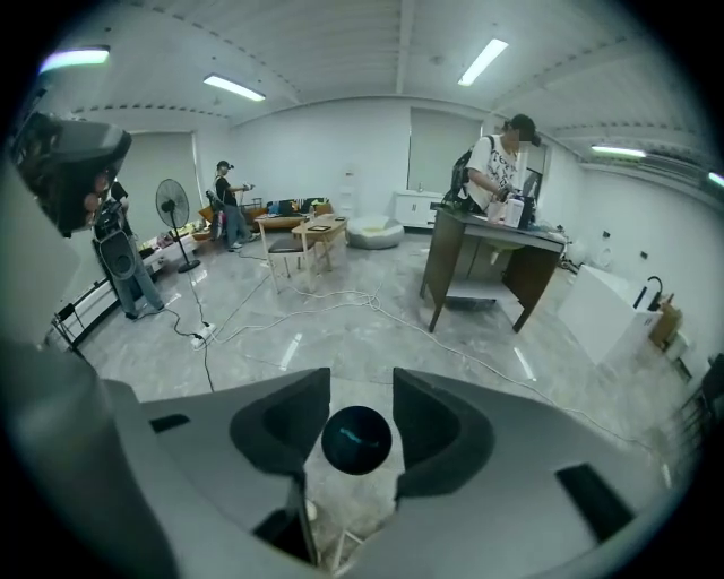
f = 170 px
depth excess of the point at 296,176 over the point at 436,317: 2.04 metres.
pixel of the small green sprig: No small green sprig in this image.
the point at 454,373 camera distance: 0.80 metres.
